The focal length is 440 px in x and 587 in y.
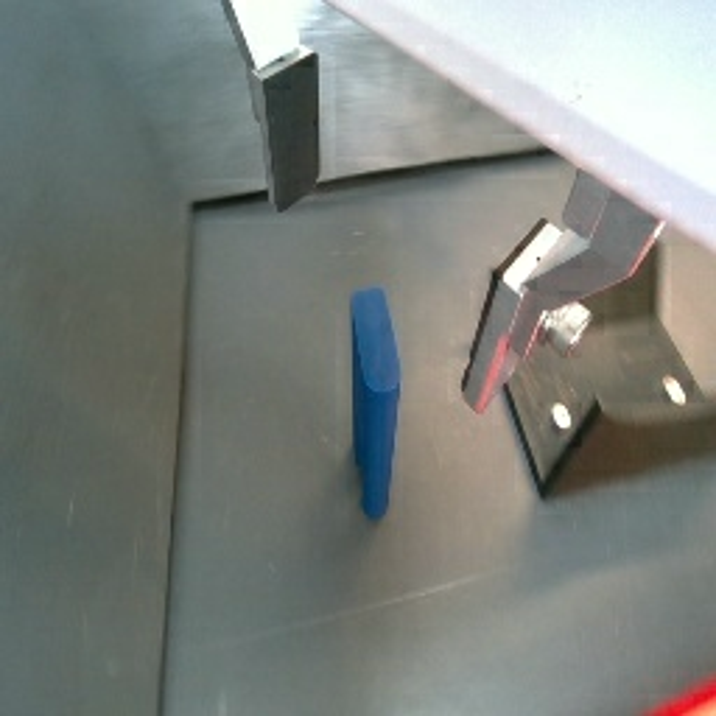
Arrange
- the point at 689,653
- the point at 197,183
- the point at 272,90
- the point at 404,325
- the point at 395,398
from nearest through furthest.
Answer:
the point at 272,90, the point at 395,398, the point at 689,653, the point at 404,325, the point at 197,183

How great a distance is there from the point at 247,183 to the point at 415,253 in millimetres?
142

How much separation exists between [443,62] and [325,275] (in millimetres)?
252

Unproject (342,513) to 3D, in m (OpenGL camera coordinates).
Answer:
(-0.004, -0.064, -0.248)

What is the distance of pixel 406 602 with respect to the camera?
0.226m

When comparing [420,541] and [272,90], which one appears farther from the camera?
[420,541]

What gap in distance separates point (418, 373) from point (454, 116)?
0.182 metres

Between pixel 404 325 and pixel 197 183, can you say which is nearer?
pixel 404 325

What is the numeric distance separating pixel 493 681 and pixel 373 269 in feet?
0.695

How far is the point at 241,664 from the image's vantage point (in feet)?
0.703

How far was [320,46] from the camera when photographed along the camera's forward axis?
1.137 ft

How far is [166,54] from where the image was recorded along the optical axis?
0.336 meters

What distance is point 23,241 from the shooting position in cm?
22.9

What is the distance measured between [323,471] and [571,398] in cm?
15.7

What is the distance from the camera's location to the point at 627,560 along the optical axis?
0.234 metres

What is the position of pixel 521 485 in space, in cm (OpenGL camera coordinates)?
(10.0, -5.4, -25.3)

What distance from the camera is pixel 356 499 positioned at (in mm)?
251

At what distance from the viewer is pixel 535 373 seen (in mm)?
279

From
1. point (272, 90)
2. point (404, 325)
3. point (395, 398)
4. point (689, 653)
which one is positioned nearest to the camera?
point (272, 90)

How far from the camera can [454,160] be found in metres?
0.373

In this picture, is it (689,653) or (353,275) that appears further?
(353,275)

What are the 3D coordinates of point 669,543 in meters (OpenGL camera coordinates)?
(0.175, -0.075, -0.237)

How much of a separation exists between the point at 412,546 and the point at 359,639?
0.150 feet
